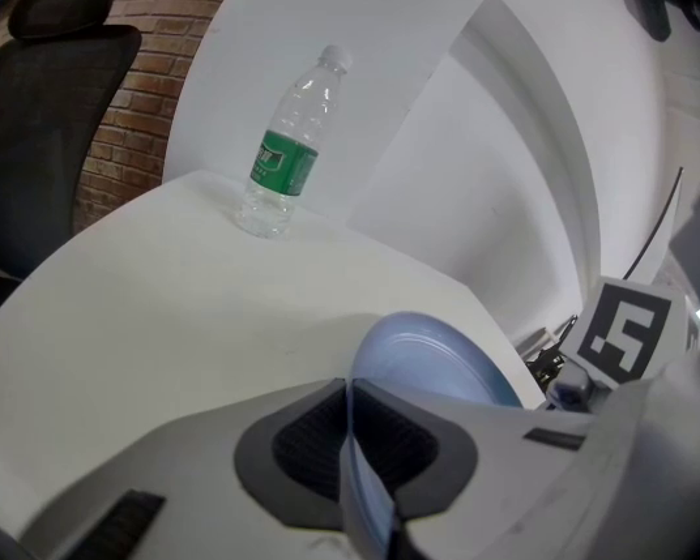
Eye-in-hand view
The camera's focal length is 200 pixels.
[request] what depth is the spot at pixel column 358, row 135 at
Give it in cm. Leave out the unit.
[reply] 31.9
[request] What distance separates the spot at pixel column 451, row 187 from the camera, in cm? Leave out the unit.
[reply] 60.1
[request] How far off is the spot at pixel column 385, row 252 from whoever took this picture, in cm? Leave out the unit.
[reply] 43.7
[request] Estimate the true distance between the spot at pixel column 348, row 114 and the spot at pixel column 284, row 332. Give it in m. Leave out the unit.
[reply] 0.373
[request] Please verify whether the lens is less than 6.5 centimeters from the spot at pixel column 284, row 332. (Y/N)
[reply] N.
